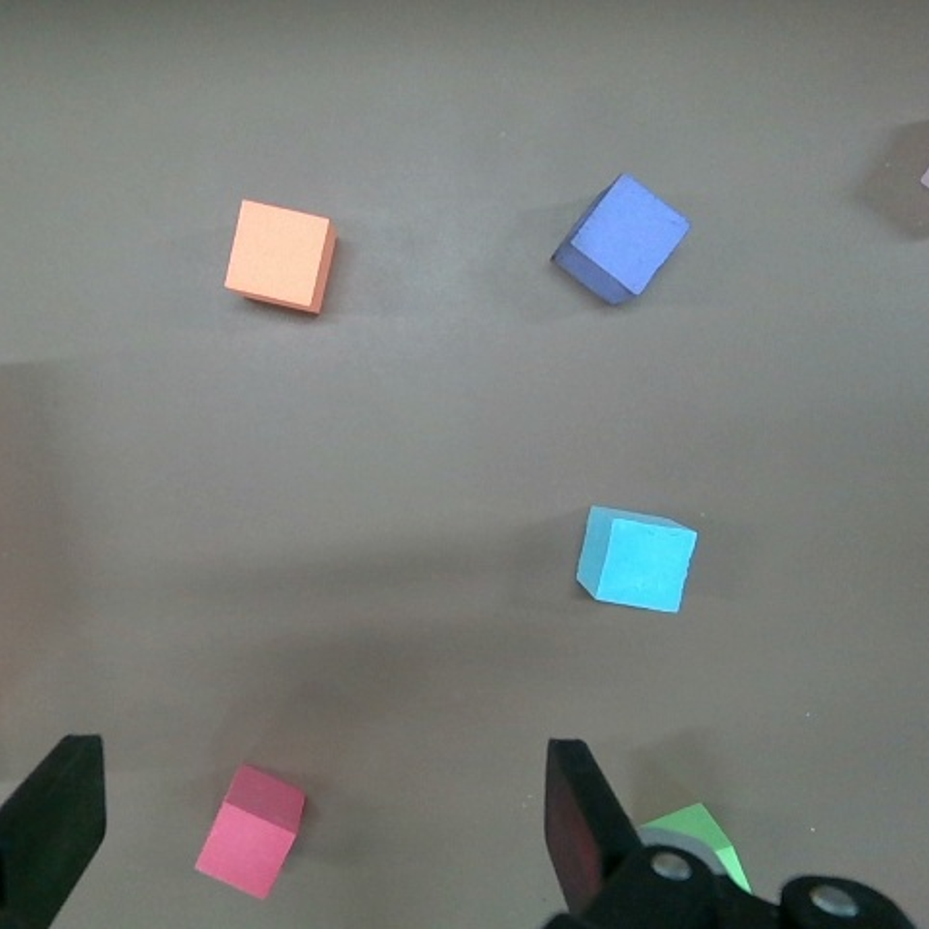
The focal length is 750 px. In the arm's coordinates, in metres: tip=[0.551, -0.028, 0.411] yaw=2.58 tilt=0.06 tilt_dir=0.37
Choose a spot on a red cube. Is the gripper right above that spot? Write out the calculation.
Red cube: pixel (254, 829)
Where the gripper would land: (381, 480)
Offset right in the picture ≈ -0.096 m
Offset up in the picture ≈ -0.245 m
Picture right, in the arm's axes = (cos(yaw), sin(yaw)) = (cos(2.58), sin(2.58)) = (-0.846, 0.533)
Picture up, in the arm's axes = (-sin(yaw), cos(yaw)) = (-0.533, -0.846)
Move = offset right × picture right + offset up × picture up = -0.096 × (-0.846, 0.533) + (-0.245) × (-0.533, -0.846) = (0.212, 0.156) m
Target = tip + move = (0.551, -0.028) + (0.212, 0.156) = (0.763, 0.128) m
Distance to move = √(0.212² + 0.156²) = 0.263 m
Lined up (within 0.02 m)? 0.263 ≥ 0.02, so no
